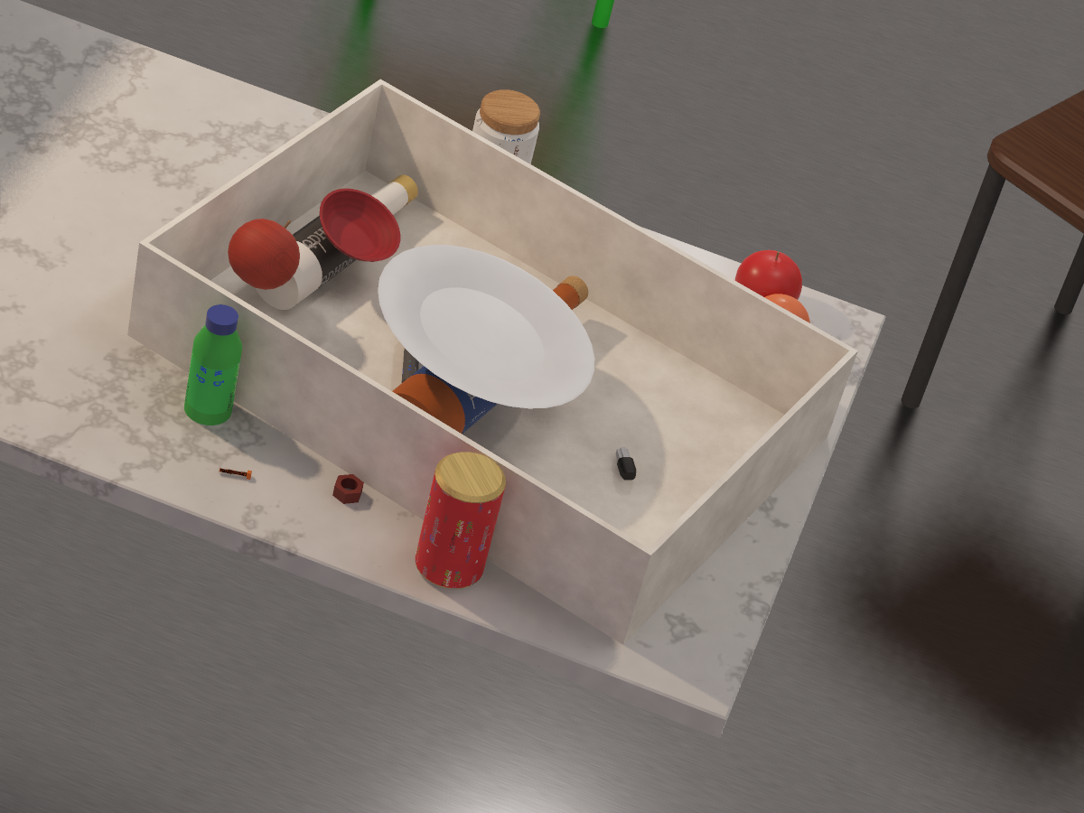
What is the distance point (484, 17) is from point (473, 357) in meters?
1.92

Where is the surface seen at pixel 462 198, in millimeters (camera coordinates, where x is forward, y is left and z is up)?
(3028, 85, 223)

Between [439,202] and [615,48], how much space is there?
62.88 inches

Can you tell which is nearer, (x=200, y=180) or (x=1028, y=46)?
(x=200, y=180)

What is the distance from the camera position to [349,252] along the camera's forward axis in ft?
9.41

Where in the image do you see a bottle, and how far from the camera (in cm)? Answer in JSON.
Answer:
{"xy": [214, 368], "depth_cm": 269.8}

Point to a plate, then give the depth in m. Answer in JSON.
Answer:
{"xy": [486, 326], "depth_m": 2.794}

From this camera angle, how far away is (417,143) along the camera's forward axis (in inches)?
119.10

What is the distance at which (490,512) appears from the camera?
2.59 meters

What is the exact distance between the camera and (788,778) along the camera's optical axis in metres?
3.48

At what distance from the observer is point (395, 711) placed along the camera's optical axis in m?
3.44

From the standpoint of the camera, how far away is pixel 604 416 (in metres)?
2.87

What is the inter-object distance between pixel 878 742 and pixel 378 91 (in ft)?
3.64

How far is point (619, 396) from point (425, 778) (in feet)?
2.28

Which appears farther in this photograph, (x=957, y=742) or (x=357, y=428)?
(x=957, y=742)

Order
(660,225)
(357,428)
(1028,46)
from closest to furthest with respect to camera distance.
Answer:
(357,428)
(660,225)
(1028,46)

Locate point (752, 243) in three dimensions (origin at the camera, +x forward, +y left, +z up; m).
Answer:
(4.274, -0.318, 0.247)

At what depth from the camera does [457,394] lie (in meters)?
2.74

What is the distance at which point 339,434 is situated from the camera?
271.7 cm
